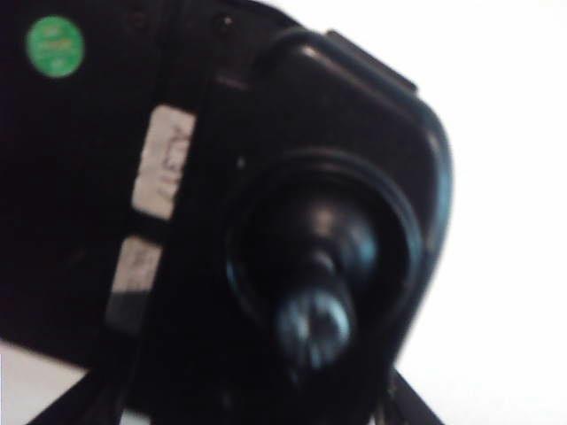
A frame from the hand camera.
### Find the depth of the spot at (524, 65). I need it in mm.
91 mm

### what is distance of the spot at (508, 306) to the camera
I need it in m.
0.106 m

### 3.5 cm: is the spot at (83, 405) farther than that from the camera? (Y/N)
Y

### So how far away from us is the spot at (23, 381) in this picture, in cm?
12.7 cm

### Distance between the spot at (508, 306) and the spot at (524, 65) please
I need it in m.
0.060 m

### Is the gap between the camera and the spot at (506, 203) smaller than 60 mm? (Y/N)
N

